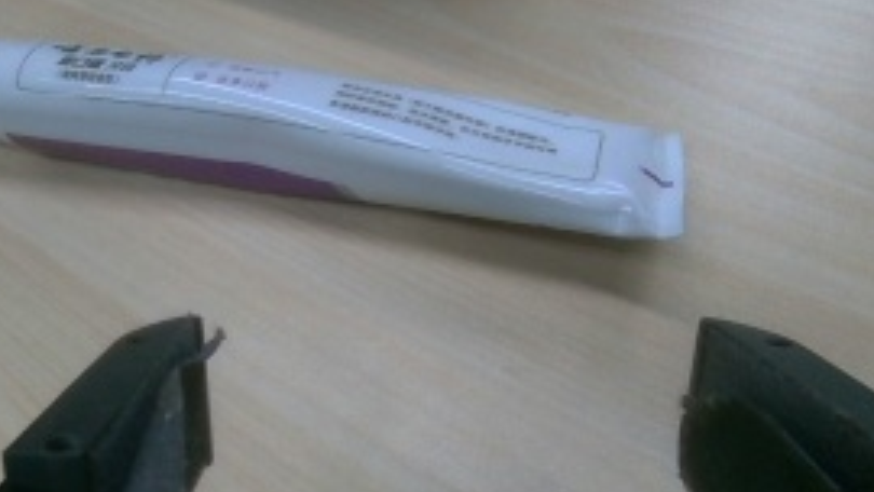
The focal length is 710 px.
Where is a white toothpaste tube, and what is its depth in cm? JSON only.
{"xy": [312, 134], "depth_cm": 16.4}
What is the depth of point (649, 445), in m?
0.137
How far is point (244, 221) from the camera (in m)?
0.184
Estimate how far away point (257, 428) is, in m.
0.150
